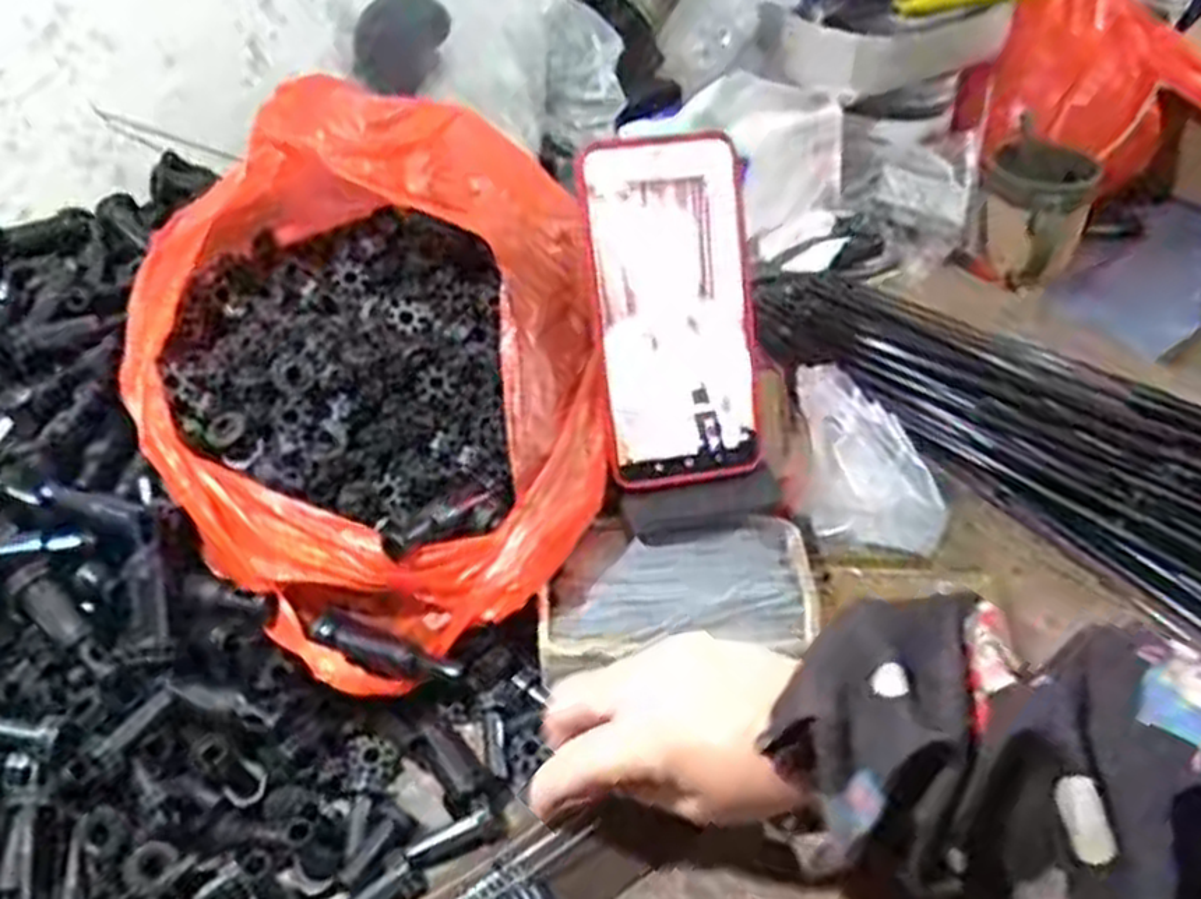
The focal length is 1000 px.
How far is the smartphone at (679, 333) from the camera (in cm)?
48.2
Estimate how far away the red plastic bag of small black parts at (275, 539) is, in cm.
48.4
